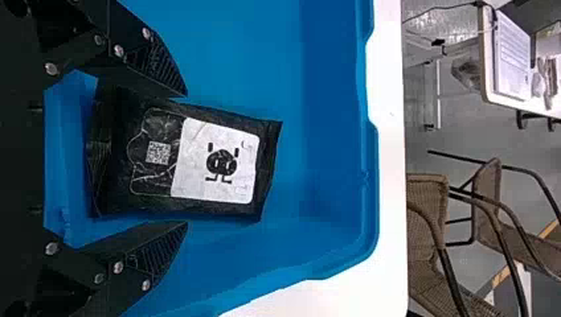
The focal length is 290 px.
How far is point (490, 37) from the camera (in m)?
0.817
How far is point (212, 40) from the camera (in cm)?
24.0
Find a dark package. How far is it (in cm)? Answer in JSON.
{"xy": [181, 156], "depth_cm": 19.6}
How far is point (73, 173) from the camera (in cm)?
16.6
